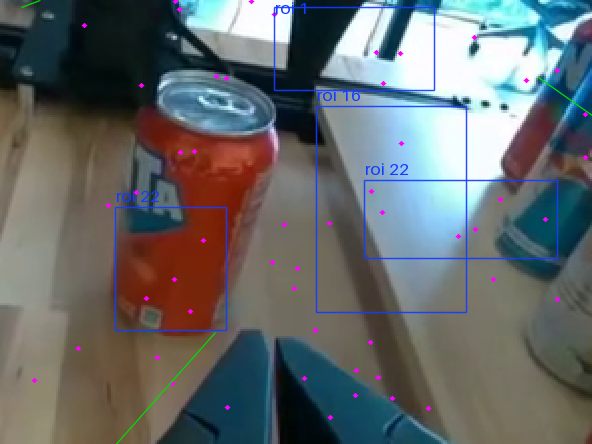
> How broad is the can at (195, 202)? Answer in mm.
around 58 millimetres
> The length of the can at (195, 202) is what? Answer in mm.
around 132 millimetres
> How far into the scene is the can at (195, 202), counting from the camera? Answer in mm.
around 269 millimetres
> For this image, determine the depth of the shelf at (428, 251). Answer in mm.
around 359 millimetres
